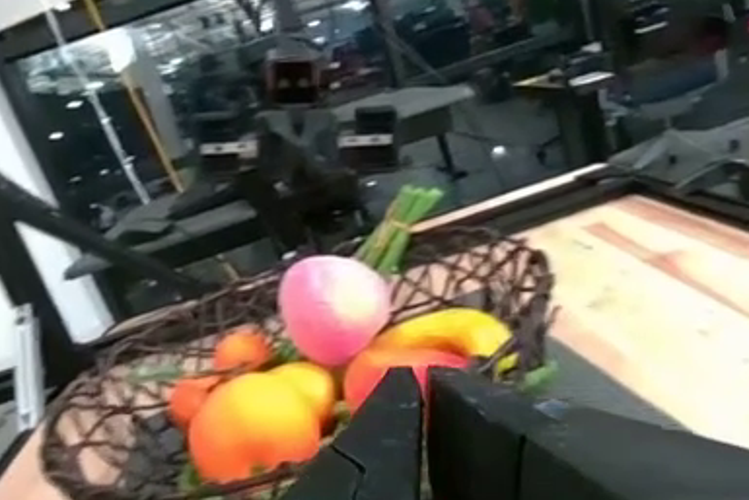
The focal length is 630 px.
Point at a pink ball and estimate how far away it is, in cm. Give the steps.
Position in the image: (335, 304)
Endpoints: (293, 267), (369, 343)
Span in the image = √((369 − 293)² + (343 − 267)²) = 107 px
Actual span ≈ 7.5 cm
Depth = focal length × actual span / span in the image = 630 × 7.5 / 107 = 44.2 cm
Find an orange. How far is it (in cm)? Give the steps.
Position in the image: (253, 434)
Endpoints: (186, 443), (308, 408)
Span in the image = √((308 − 186)² + (443 − 408)²) = 127 px
Actual span ≈ 7.6 cm
Depth = focal length × actual span / span in the image = 630 × 7.6 / 127 = 37.7 cm
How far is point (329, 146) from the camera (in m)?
0.576
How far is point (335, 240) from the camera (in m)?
0.758
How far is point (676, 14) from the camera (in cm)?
225.1
